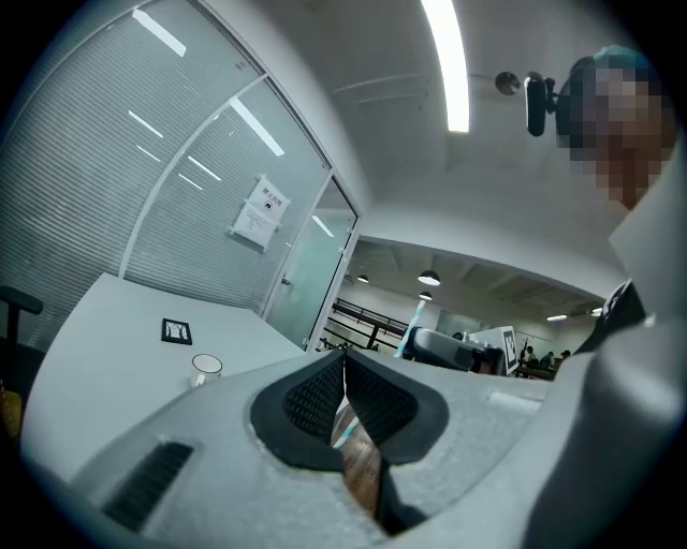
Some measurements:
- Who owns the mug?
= I can't tell from the photo who owns the mug.
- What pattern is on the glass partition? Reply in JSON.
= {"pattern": "horizontal stripes"}
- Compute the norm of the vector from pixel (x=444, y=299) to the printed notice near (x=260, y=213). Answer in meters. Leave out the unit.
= 7.05
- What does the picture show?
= A fisheye view from a gripper with black textured fingers shows a white table with a mug and a small black-framed item, beside a glass partition in an office-like room.
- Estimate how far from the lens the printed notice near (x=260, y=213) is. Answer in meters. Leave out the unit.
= 1.10
